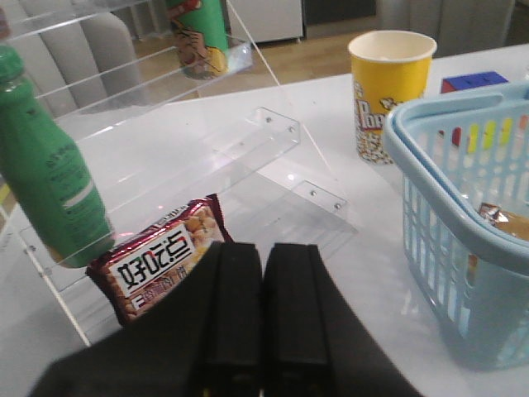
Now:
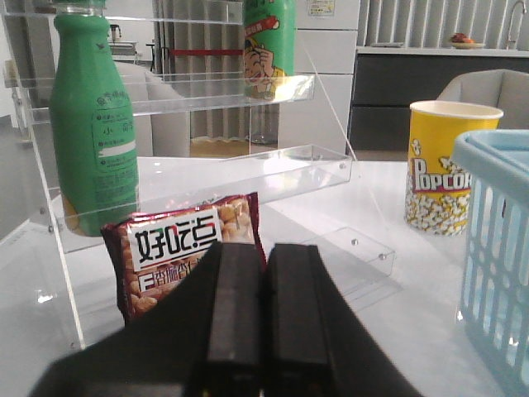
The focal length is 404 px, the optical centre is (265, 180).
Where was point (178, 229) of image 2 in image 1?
[153, 252]
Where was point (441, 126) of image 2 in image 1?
[380, 72]
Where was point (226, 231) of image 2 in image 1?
[196, 238]
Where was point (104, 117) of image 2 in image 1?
[57, 176]
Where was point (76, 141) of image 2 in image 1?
[38, 203]
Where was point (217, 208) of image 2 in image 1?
[184, 223]
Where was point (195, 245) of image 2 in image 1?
[171, 259]
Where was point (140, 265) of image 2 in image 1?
[129, 292]
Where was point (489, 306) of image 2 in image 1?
[423, 255]
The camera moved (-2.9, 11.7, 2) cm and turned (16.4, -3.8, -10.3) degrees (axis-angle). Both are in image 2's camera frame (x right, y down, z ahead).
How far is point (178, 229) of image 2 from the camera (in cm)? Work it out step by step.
In image 1: (153, 252)
Lens distortion: small
Corrected for the turn = (153, 252) rotated by (-16.4, 3.8, 10.3) degrees = (150, 357)
Disparity in y = 357 − 229 = 128 px
Pixels from centre = 357 − 180 = 177 px
Depth = (focal length × move down − pixels from centre × move ahead) / disparity = (404 × 11.7 − 177 × 2) / 128 = (4726.8 − 354) / 128 = 4372.8 / 128 = 34.2 cm
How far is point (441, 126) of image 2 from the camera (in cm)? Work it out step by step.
In image 1: (380, 72)
Lens distortion: small
Corrected for the turn = (380, 72) rotated by (-16.4, 3.8, 10.3) degrees = (413, 213)
Disparity in y = 213 − 126 = 87 px
Pixels from centre = 213 − 180 = 33 px
Depth = (focal length × move down − pixels from centre × move ahead) / disparity = (404 × 11.7 − 33 × 2) / 87 = (4726.8 − 66) / 87 = 4660.8 / 87 = 53.6 cm
